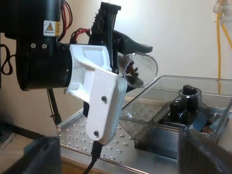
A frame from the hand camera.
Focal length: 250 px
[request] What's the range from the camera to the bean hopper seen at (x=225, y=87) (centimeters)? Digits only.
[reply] 42.0
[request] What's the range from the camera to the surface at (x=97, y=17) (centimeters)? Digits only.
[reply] 33.5
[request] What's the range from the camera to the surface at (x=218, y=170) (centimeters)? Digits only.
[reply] 8.1
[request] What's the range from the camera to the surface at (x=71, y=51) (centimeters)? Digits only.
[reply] 30.0
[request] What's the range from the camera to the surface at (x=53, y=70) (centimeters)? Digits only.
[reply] 30.0
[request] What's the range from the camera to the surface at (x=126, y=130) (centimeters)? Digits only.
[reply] 36.9
